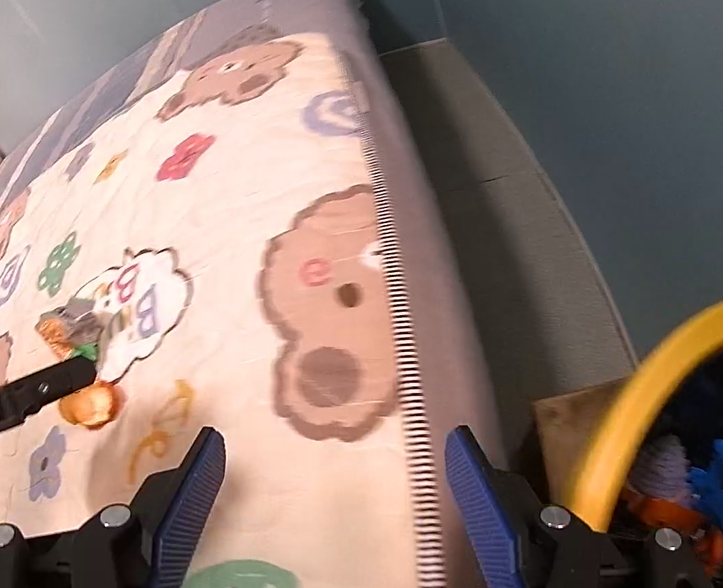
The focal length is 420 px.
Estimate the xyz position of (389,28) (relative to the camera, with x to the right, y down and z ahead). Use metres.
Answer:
(0.124, -1.050, 1.412)

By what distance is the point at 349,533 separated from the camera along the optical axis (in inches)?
7.32

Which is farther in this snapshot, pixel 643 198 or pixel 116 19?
pixel 116 19

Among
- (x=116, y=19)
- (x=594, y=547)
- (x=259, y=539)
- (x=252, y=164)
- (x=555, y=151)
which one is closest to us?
(x=594, y=547)

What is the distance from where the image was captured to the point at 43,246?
0.498 metres

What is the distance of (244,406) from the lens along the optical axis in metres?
0.244

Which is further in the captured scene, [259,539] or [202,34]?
[202,34]

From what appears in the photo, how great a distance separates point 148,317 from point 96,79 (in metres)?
1.676

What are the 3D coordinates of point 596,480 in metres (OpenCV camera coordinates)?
(0.100, 0.075, 0.142)

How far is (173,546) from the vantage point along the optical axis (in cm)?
6.9

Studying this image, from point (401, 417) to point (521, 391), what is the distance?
1.846ft

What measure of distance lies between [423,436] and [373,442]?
0.027 m

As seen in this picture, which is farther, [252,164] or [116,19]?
[116,19]

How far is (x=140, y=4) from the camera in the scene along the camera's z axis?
1.144m

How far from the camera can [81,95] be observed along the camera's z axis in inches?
49.96

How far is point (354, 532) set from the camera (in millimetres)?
186

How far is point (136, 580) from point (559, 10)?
79.6cm

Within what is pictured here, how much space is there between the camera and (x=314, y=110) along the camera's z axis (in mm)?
406

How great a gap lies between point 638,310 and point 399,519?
0.626 m

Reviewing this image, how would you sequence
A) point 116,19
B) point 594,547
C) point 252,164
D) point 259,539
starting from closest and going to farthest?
point 594,547 < point 259,539 < point 252,164 < point 116,19

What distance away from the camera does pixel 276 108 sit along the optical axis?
427 millimetres

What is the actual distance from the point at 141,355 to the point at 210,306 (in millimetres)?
80

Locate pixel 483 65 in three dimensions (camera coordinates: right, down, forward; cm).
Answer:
(38.3, -71.0, 111.9)
